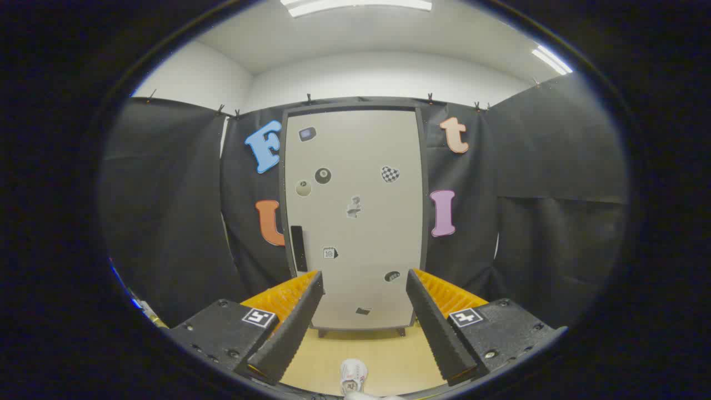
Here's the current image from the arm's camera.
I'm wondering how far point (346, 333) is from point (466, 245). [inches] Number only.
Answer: 38.9
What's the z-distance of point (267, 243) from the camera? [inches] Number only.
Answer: 39.4
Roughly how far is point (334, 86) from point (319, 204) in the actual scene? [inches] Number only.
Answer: 50.7
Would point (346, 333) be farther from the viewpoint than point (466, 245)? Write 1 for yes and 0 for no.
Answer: 0
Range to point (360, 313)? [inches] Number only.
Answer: 18.5
